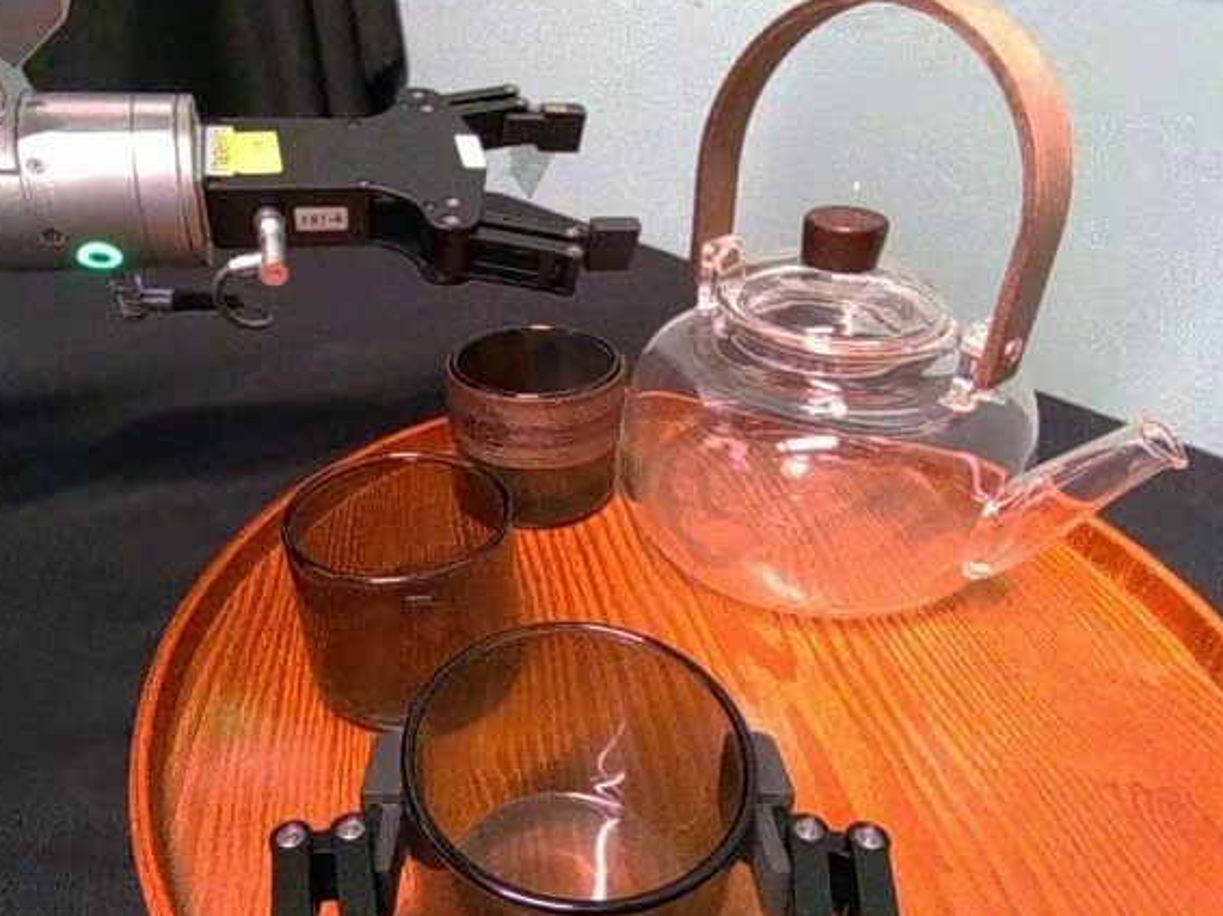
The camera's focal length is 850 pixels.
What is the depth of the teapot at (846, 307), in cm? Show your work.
Physical span: about 19.0 cm
Edge pixels: (756, 43), (945, 594)
Apparent span = sqrt((945 - 756)^2 + (594 - 43)^2) = 583 px
Distance = focal length * physical span / apparent span = 850 * 19.0 / 583 = 27.7 cm
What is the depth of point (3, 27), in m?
0.24
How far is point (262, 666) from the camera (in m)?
0.28
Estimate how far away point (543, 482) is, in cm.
32.9
